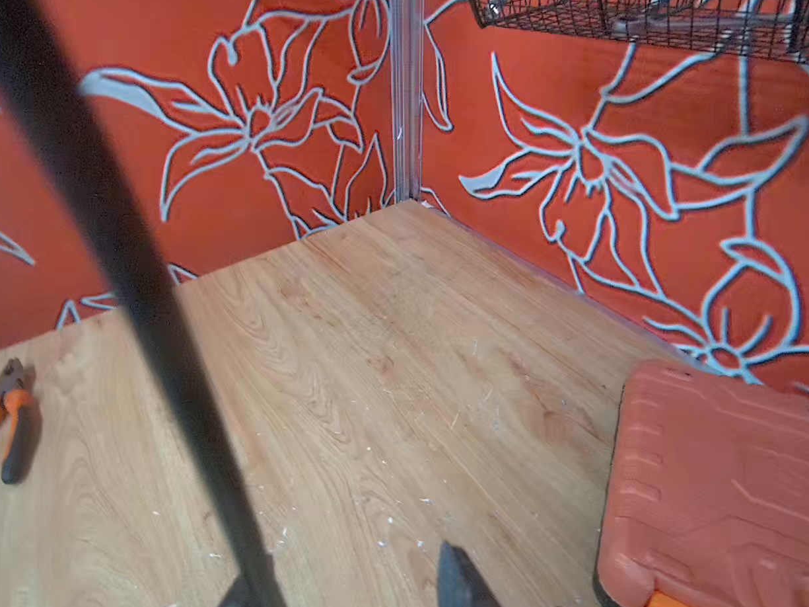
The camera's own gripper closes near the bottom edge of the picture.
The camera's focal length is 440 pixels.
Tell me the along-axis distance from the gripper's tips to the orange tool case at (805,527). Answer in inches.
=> Approx. 4.0in.
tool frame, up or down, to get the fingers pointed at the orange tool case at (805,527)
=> Down.
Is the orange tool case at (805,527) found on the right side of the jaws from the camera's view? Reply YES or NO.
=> YES.
